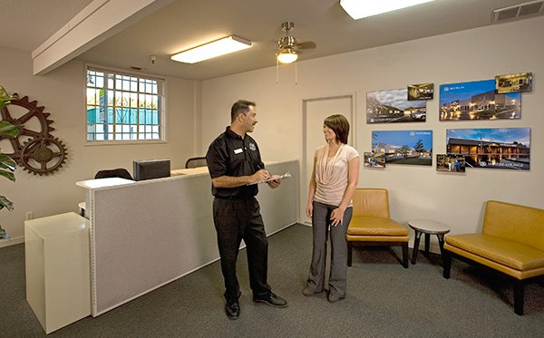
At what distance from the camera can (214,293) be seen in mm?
2717

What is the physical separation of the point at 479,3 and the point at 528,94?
1097 millimetres

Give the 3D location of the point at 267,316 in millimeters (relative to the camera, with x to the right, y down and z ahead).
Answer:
(-31, 1126, 2357)

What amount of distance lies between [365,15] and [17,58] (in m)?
4.27

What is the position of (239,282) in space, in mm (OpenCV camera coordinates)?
(-304, 1071, 2924)

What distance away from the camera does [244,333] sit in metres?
2.16

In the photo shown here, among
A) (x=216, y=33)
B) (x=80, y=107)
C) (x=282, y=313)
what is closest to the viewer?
(x=282, y=313)

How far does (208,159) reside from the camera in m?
2.29

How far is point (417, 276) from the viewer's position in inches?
119

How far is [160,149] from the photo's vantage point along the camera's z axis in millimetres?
5680

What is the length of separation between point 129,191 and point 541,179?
386cm

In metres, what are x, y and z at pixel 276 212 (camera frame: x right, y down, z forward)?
(0.07, 0.63, 4.46)

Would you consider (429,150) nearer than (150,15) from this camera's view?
No

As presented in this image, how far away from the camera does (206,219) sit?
10.8 feet

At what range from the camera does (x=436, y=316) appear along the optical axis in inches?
93.0

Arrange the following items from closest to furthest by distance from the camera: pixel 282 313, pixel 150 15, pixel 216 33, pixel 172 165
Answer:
pixel 282 313 → pixel 150 15 → pixel 216 33 → pixel 172 165

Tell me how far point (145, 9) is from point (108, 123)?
3454 mm

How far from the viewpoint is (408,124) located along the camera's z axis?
3.77 m

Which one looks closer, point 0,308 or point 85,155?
point 0,308

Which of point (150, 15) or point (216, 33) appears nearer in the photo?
point (150, 15)

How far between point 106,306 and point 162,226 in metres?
0.74

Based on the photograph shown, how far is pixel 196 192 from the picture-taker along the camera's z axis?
3141 mm

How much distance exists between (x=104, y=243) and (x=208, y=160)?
1.05 m
